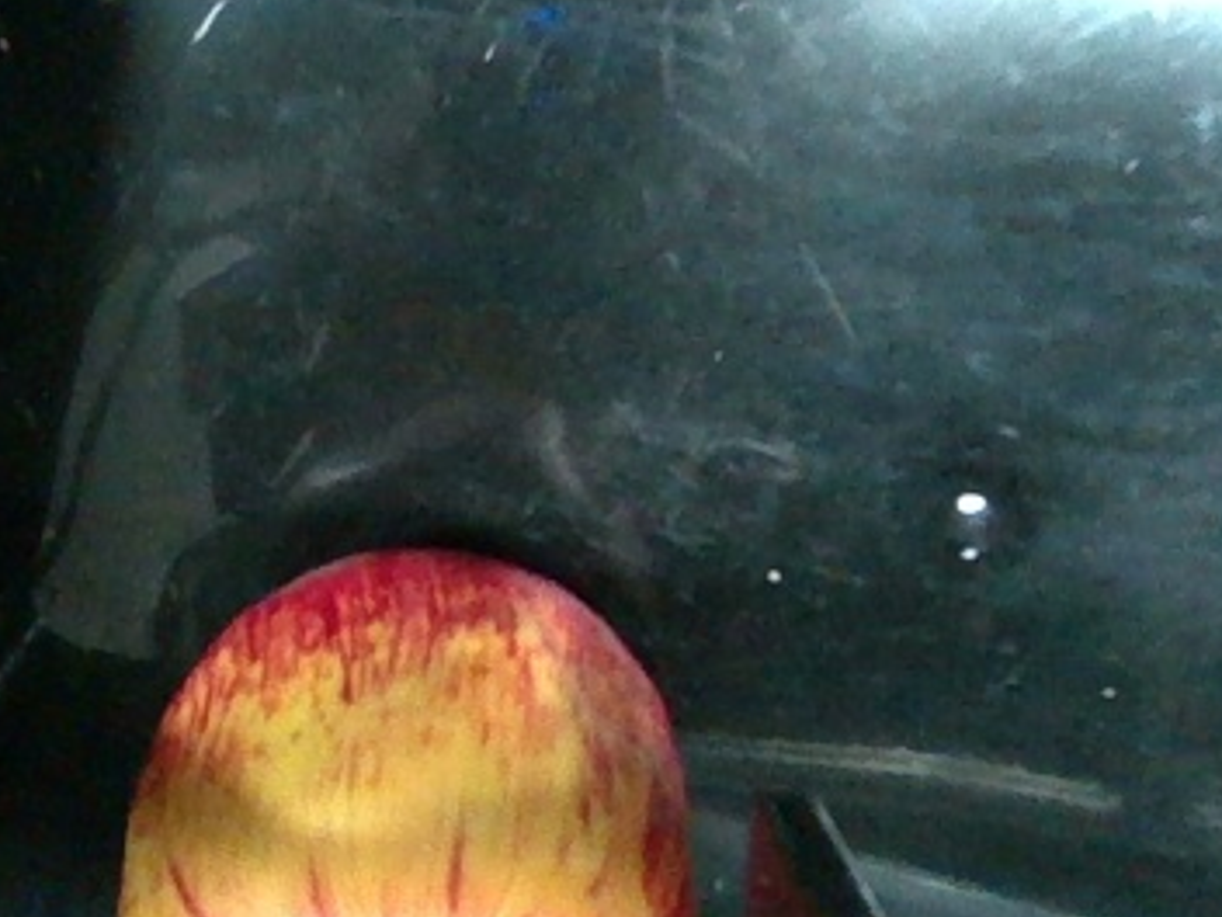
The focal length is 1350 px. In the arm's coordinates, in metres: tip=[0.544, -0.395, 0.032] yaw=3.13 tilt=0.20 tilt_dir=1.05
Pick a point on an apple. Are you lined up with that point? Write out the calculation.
Apple: at (404, 870)
Spot straight below the gripper: (357, 867)
Error right in the image ≈ 0.010 m
Error up in the image ≈ 0.019 m
Image right, in the arm's axes = (cos(yaw), sin(yaw)) = (cos(3.13), sin(3.13)) = (-1.000, 0.012)
Image up, in the arm's axes = (-sin(yaw), cos(yaw)) = (-0.012, -1.000)
Move = error right × image right + error up × image up = 0.010 × (-1.000, 0.012) + 0.019 × (-0.012, -1.000) = (-0.010, -0.019) m
Goal = tip + move = (0.544, -0.395) + (-0.010, -0.019) = (0.534, -0.414) m
Distance to move = √((-0.010)² + (-0.019)²) = 0.021 m
Lined up (within 0.02 m)? 0.021 ≥ 0.02, so no
